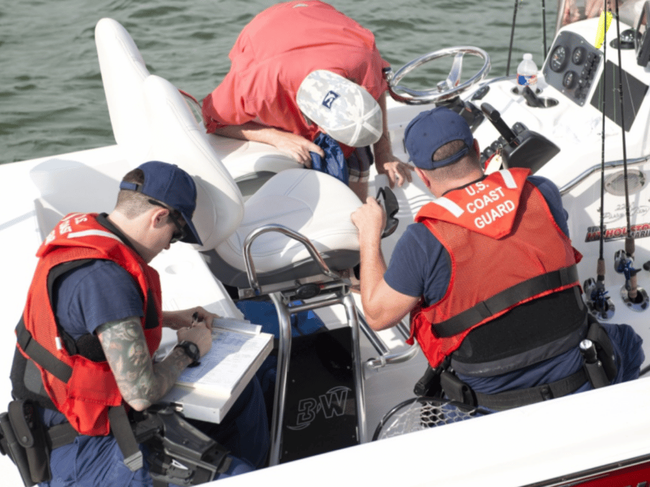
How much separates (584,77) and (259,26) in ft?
4.68

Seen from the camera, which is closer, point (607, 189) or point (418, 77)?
point (607, 189)

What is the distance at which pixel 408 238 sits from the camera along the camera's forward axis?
5.75 ft

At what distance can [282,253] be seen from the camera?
2.27 metres

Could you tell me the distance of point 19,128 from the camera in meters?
5.80

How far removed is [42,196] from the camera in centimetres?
277

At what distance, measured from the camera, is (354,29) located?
9.02 feet

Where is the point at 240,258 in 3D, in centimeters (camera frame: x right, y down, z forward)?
(-26, 5, 225)

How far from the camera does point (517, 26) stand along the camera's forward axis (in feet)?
23.0

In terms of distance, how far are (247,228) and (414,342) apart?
0.64m

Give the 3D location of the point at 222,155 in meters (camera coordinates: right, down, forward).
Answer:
(-0.41, -0.35, 2.87)

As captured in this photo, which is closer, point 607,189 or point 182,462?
point 182,462

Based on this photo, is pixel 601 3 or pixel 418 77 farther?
pixel 418 77

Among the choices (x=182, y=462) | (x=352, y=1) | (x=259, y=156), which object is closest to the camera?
(x=182, y=462)

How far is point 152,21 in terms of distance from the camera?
7.12 meters

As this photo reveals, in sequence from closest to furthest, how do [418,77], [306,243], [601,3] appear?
[306,243], [601,3], [418,77]

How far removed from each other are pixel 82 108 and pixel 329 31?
3.86m

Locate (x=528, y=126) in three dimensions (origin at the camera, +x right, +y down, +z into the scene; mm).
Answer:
(868, -499, 3107)

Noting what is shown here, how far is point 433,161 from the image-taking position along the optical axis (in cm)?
181

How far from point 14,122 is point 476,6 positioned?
450cm

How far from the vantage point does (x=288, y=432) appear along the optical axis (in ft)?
6.85

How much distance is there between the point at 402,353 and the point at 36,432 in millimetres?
1118

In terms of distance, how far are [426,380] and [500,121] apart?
49.6 inches
